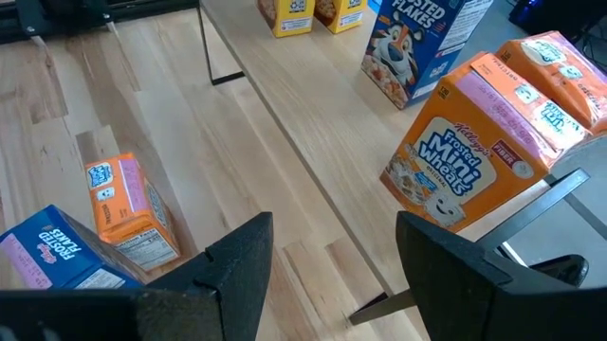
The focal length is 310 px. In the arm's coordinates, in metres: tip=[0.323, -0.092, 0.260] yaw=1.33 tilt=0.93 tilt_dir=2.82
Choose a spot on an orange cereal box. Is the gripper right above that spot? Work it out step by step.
Orange cereal box: pixel (542, 57)
Spot straight below the gripper: (292, 320)
Gap right in the image ~ 0.128 m
Gap up in the image ~ 0.111 m
Image right, in the arm's axes = (cos(yaw), sin(yaw)) = (cos(1.33), sin(1.33)) = (0.238, 0.971)
Image up, in the arm's axes = (-sin(yaw), cos(yaw)) = (-0.971, 0.238)
Move = gap right * image right + gap up * image up = 0.128 * (0.238, 0.971) + 0.111 * (-0.971, 0.238) = (-0.077, 0.151) m
Target = tip + move = (0.323, -0.092) + (-0.077, 0.151) = (0.246, 0.059) m
Length of the move = sqrt((-0.077)**2 + 0.151**2) = 0.169 m
Lined up (within 0.02 m)? 0.169 >= 0.02, so no
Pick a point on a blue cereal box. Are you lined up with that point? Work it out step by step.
Blue cereal box: pixel (424, 27)
Spot straight below the gripper: (292, 320)
Gap right in the image ~ 0.088 m
Gap up in the image ~ 0.188 m
Image right, in the arm's axes = (cos(yaw), sin(yaw)) = (cos(1.33), sin(1.33)) = (0.238, 0.971)
Image up, in the arm's axes = (-sin(yaw), cos(yaw)) = (-0.971, 0.238)
Move = gap right * image right + gap up * image up = 0.088 * (0.238, 0.971) + 0.188 * (-0.971, 0.238) = (-0.162, 0.130) m
Target = tip + move = (0.323, -0.092) + (-0.162, 0.130) = (0.161, 0.038) m
Length of the move = sqrt((-0.162)**2 + 0.130**2) = 0.208 m
Lined up (within 0.02 m)? 0.208 >= 0.02, so no
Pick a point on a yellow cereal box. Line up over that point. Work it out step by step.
Yellow cereal box: pixel (287, 14)
Spot straight below the gripper: (292, 320)
Gap right in the image ~ -0.024 m
Gap up in the image ~ 0.271 m
Image right, in the arm's axes = (cos(yaw), sin(yaw)) = (cos(1.33), sin(1.33)) = (0.238, 0.971)
Image up, in the arm's axes = (-sin(yaw), cos(yaw)) = (-0.971, 0.238)
Move = gap right * image right + gap up * image up = -0.024 * (0.238, 0.971) + 0.271 * (-0.971, 0.238) = (-0.269, 0.041) m
Target = tip + move = (0.323, -0.092) + (-0.269, 0.041) = (0.054, -0.051) m
Length of the move = sqrt((-0.269)**2 + 0.041**2) = 0.272 m
Already lined up (within 0.02 m)? 0.272 >= 0.02, so no
